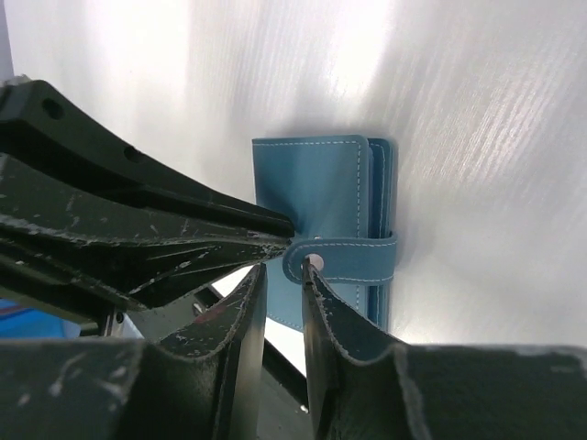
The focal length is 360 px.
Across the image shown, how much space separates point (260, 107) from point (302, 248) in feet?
0.31

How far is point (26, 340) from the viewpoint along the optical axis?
0.111 ft

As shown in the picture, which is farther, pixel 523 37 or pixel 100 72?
pixel 100 72

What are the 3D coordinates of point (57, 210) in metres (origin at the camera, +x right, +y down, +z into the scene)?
(-0.079, -0.004, 0.120)

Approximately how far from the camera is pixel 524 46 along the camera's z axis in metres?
0.12

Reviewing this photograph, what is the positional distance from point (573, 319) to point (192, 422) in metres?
0.14

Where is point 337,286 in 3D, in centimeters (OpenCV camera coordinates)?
(2.1, 3.0, 17.0)

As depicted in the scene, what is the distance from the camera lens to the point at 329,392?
6.1cm

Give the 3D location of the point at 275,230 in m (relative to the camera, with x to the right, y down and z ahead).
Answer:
(-0.009, 0.004, 0.182)

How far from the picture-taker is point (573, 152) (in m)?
0.12

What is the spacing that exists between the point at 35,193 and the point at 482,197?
0.517 feet

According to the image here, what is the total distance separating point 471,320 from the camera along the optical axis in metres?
0.15

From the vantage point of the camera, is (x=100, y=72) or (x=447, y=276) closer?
(x=447, y=276)

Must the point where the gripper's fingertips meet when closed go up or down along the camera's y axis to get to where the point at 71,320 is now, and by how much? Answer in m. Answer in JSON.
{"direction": "down", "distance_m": 0.024}

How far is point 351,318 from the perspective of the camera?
0.09 metres

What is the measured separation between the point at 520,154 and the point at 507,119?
0.043 ft

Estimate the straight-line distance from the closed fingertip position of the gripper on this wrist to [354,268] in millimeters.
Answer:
32

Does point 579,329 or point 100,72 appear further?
point 100,72

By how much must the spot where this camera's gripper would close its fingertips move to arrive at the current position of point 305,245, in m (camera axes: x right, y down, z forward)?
(0.009, -0.011, 0.008)

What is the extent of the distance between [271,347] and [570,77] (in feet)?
0.71

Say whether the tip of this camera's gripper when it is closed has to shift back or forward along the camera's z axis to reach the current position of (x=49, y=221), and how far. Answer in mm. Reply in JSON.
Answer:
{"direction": "back", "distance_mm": 33}

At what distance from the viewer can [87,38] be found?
0.34m

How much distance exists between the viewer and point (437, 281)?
0.511 feet

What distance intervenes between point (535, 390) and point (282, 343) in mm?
221

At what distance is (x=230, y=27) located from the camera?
208 millimetres

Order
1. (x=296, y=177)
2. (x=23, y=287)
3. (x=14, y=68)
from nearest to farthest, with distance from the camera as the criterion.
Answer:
(x=23, y=287), (x=296, y=177), (x=14, y=68)

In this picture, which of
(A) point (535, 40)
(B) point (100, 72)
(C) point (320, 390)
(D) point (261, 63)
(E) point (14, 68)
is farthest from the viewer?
(E) point (14, 68)
